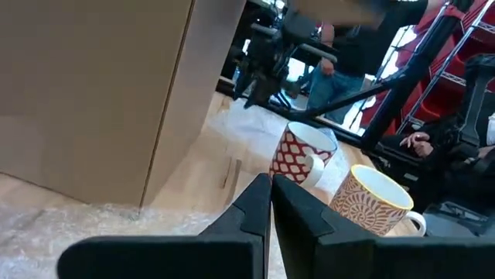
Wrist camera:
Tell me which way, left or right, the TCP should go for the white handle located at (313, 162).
That's right.

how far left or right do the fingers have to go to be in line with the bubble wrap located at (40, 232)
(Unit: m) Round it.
0.19 m to the left, roughly.

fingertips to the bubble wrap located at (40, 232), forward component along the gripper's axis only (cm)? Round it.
Around 8 cm forward.

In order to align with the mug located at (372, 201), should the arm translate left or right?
I'd say right.

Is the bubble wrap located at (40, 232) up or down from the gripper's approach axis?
In the gripper frame, pointing straight at the bubble wrap located at (40, 232) requires the gripper to move down.

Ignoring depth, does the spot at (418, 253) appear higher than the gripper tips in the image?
No.

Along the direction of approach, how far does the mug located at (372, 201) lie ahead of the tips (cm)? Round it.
The mug located at (372, 201): 16 cm.

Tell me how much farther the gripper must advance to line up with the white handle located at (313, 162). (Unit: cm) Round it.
22 cm ahead.

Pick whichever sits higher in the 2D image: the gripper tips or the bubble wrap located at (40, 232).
The gripper tips are higher in the 2D image.

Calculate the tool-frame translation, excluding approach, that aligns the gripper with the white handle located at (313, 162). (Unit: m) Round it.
It's 0.08 m to the right and 0.09 m down in the gripper's frame.

